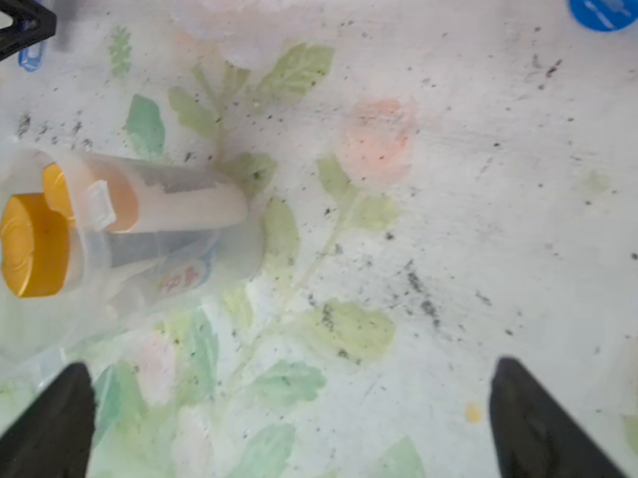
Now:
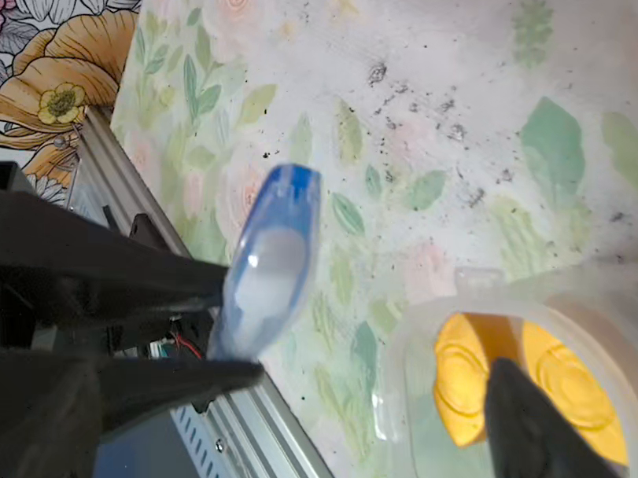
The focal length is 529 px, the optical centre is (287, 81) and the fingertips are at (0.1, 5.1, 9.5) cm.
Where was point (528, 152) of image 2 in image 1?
[132, 137]
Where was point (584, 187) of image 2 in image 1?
[166, 146]
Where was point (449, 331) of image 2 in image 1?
[8, 213]
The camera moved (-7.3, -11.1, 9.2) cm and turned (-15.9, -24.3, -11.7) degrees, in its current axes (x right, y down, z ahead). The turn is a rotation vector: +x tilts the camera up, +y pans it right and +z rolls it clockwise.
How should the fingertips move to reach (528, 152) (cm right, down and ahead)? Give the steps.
Match in image 1: (132, 137)
Lens distortion: small
Corrected for the turn = (132, 137) rotated by (15.9, 24.3, 11.7) degrees = (368, -21)
Disparity in y = -21 - 152 = -173 px
Pixels from centre = -21 - 81 = -102 px
Depth = (focal length * move down - pixels from centre * move ahead) / disparity = (529 * (-11.1) - (-102) * 9.2) / (-173) = (-5871.9 - (-938.4)) / (-173) = -4933.5 / (-173) = 28.5 cm
Right of the camera: about 13.0 cm
Down from the camera: about 3.6 cm
From the fingertips = (right, down, depth) - fingertips = (13.0, 3.6, 28.5) - (0.1, 5.1, 9.5) = (12.9, -1.5, 19.0) cm
Between the fingers? no
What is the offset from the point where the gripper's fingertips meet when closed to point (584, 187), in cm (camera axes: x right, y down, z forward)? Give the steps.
Match in image 1: (166, 146)
Lens distortion: small
Corrected for the turn = (166, 146) rotated by (15.9, 24.3, 11.7) degrees = (398, -6)
Disparity in y = -6 - 187 = -193 px
Pixels from centre = -6 - 81 = -87 px
Depth = (focal length * move down - pixels from centre * move ahead) / disparity = (529 * (-11.1) - (-87) * 9.2) / (-193) = (-5871.9 - (-800.4)) / (-193) = -5071.5 / (-193) = 26.3 cm
Right of the camera: about 14.7 cm
Down from the camera: about 4.9 cm
From the fingertips = (right, down, depth) - fingertips = (14.7, 4.9, 26.3) - (0.1, 5.1, 9.5) = (14.6, -0.2, 16.8) cm
Between the fingers? no
